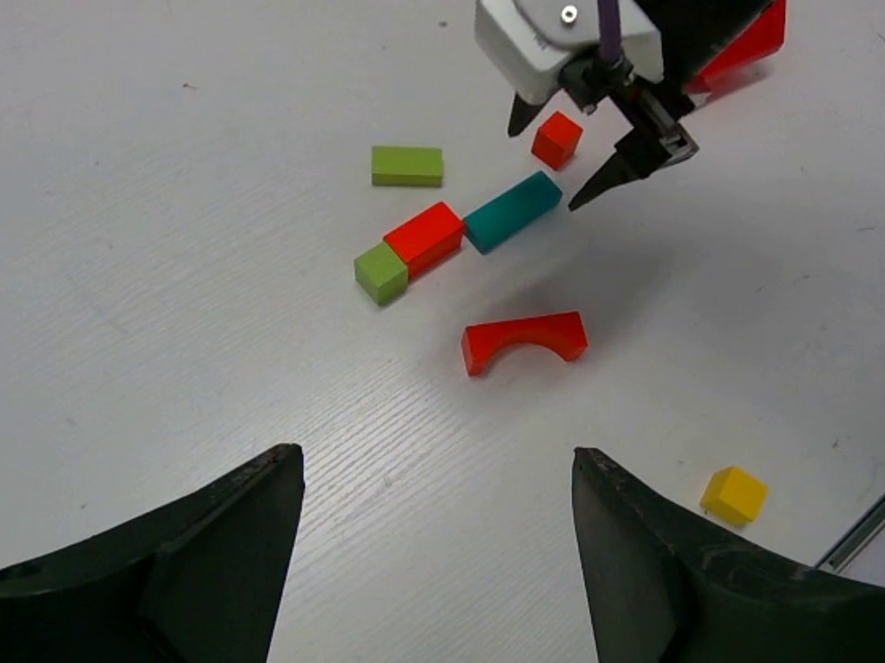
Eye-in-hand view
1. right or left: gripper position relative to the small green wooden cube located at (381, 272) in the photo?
right
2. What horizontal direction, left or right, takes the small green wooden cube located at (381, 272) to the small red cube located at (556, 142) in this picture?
right
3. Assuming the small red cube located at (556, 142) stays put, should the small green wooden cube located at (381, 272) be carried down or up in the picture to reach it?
up
